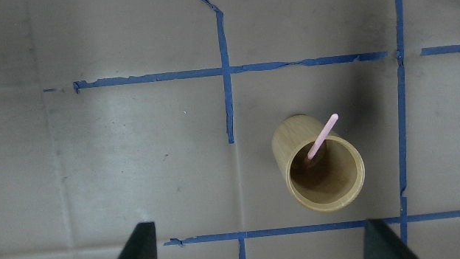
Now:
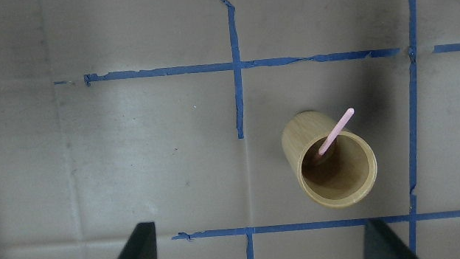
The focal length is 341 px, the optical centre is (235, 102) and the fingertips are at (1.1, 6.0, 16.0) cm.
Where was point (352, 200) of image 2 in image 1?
[340, 204]
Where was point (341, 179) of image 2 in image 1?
[330, 183]
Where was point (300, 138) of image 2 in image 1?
[289, 142]
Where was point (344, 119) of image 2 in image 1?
[329, 124]
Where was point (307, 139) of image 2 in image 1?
[295, 143]
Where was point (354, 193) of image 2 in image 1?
[342, 197]
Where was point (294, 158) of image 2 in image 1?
[283, 162]
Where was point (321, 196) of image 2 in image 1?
[309, 200]
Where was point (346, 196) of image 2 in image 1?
[335, 200]
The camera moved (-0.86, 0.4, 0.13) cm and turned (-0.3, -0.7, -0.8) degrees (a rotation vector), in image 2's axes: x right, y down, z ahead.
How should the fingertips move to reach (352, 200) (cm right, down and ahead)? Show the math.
In image 1: (340, 204)
Lens distortion: small
Without the rotation = (340, 204) rotated by (0.3, 0.7, 0.8) degrees = (343, 204)
Parallax in x = 343 - 352 = -9 px, too small to triangulate
Depth by eye ~ 35.4 cm
Right of the camera = (x - centre x) * depth / focal length = (352 - 235) * 35.4 / 341 = 12.1 cm
Down from the camera = (y - centre y) * depth / focal length = (200 - 102) * 35.4 / 341 = 10.2 cm
Offset = (right, down, depth) - fingertips = (12.1, 10.2, 35.4) - (1.1, 6.0, 16.0) = (11.0, 4.2, 19.4) cm
Between the fingers? no
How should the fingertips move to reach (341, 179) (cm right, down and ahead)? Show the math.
In image 1: (330, 183)
Lens distortion: small
Without the rotation = (330, 183) rotated by (0.3, 0.7, 0.8) degrees = (333, 183)
Parallax in x = 333 - 341 = -8 px, too small to triangulate
Depth by eye ~ 40.2 cm
Right of the camera = (x - centre x) * depth / focal length = (341 - 235) * 40.2 / 341 = 12.5 cm
Down from the camera = (y - centre y) * depth / focal length = (179 - 102) * 40.2 / 341 = 9.1 cm
Offset = (right, down, depth) - fingertips = (12.5, 9.1, 40.2) - (1.1, 6.0, 16.0) = (11.4, 3.1, 24.2) cm
Between the fingers? no
